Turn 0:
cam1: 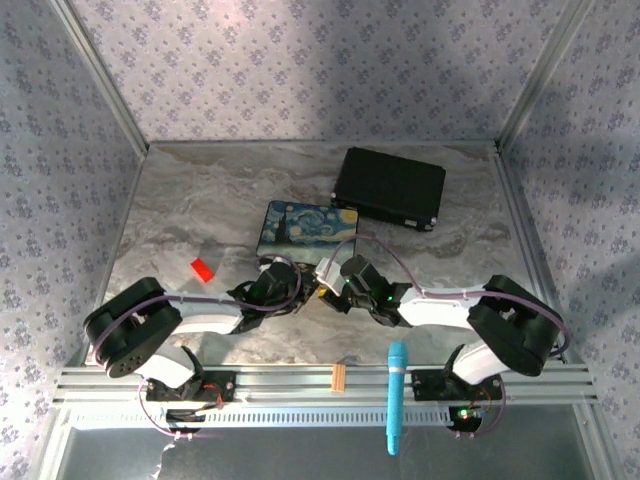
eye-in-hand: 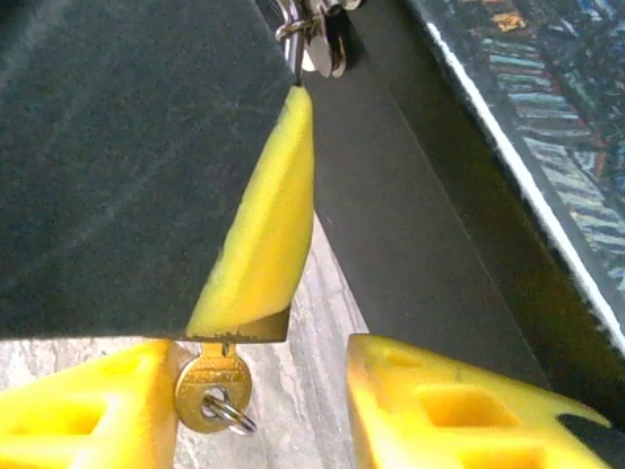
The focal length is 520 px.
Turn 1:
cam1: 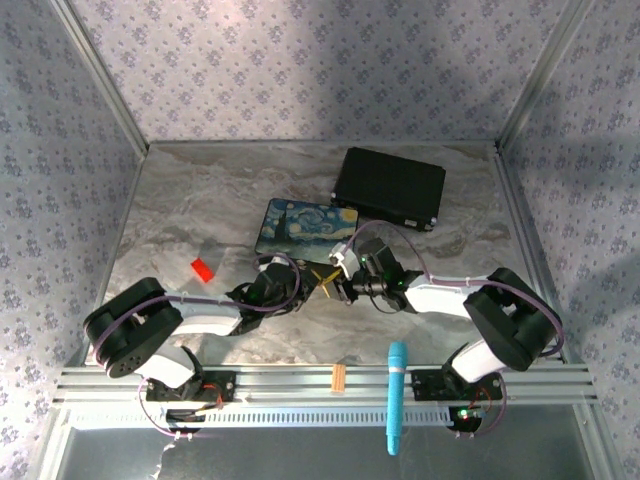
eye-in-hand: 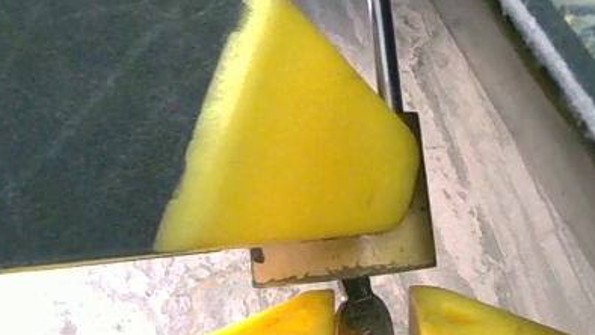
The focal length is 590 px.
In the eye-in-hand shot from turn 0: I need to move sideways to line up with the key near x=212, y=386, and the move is 1cm to the left.
